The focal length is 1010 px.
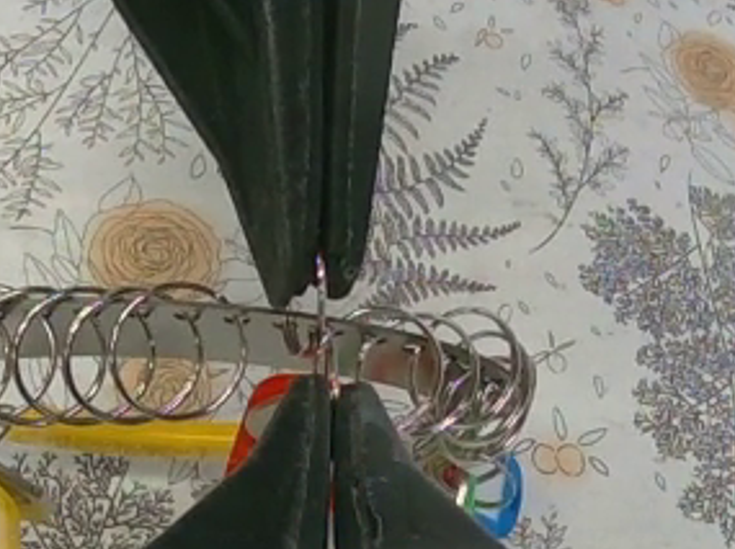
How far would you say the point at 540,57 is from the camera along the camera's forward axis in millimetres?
376

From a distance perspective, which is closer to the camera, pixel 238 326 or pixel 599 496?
pixel 238 326

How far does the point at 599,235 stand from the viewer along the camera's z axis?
33.9cm

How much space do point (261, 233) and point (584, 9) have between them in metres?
0.282

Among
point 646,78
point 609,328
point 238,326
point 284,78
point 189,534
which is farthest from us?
point 646,78

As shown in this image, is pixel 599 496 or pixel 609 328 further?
pixel 609 328

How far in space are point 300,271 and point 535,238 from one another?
19.6 centimetres

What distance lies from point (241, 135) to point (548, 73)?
23.6cm

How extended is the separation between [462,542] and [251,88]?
0.085 m

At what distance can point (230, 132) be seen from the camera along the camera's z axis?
0.536ft

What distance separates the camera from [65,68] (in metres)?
0.318

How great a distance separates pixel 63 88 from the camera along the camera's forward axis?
313 mm

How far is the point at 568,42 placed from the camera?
0.384m

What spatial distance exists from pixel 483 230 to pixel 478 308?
30 millimetres

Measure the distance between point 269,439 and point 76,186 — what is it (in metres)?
0.199

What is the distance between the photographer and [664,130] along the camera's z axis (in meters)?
0.373

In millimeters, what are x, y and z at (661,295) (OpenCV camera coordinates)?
(96, 7, 333)

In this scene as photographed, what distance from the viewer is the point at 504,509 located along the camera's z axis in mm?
267

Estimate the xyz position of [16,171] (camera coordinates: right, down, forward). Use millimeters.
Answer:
(-103, -30, 294)

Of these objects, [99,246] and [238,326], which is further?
[99,246]

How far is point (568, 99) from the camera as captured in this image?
36.8cm

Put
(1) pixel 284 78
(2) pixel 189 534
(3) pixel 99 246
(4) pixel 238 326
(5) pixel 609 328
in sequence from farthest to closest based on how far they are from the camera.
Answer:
(5) pixel 609 328 → (3) pixel 99 246 → (4) pixel 238 326 → (1) pixel 284 78 → (2) pixel 189 534

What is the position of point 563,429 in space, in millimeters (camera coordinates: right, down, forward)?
(57, 45, 298)
